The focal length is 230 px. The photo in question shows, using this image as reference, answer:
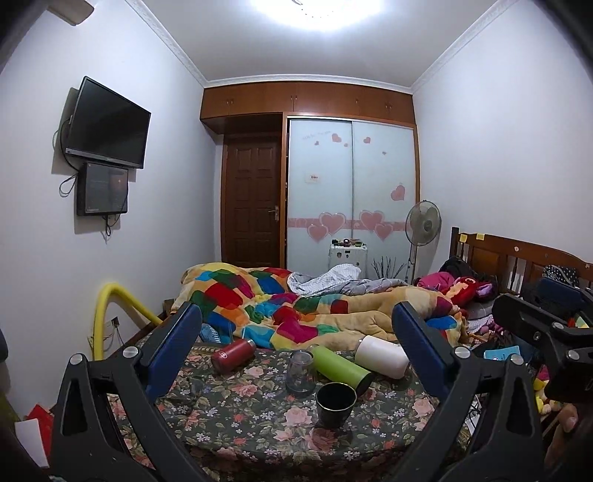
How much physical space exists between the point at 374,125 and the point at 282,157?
1.103m

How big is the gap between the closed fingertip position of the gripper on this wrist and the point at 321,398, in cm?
33.6

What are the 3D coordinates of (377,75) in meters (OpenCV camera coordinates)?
(0.910, -1.849, 1.967)

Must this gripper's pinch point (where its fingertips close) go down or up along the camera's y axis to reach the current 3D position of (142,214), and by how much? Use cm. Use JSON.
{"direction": "up", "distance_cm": 21.7}

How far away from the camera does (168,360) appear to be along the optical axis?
0.075m

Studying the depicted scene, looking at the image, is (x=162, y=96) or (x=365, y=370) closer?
(x=365, y=370)

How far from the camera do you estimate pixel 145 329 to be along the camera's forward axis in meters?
1.370

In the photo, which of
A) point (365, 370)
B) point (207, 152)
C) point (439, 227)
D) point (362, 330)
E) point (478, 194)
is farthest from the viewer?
point (207, 152)

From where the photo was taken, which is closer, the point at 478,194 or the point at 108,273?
the point at 108,273

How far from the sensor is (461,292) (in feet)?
3.225

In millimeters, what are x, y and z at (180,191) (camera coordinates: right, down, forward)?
(-1165, -477, 2036)

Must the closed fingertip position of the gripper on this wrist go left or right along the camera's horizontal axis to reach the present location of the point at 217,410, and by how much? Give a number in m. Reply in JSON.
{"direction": "left", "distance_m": 0.167}

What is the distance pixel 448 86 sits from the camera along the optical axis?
1374mm

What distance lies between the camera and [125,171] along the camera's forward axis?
1.104 m

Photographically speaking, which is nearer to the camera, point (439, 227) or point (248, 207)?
point (439, 227)

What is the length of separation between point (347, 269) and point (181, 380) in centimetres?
106.7

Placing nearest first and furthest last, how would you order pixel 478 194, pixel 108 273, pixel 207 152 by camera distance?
1. pixel 108 273
2. pixel 478 194
3. pixel 207 152

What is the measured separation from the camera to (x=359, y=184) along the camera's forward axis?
91.80 inches

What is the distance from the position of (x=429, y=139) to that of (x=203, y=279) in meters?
2.410

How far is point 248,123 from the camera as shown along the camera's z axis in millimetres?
2512

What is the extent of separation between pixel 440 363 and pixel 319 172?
2.403 metres

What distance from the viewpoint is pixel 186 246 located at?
7.247 ft

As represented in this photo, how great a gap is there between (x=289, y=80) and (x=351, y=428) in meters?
2.863

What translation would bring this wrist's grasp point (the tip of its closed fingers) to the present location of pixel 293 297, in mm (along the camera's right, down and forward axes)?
(-19, 258, 985)

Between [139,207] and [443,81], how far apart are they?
2.840 metres

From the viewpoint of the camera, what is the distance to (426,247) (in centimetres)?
217.8

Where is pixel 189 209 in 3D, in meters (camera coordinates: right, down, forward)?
(-1.165, -0.315, 2.254)
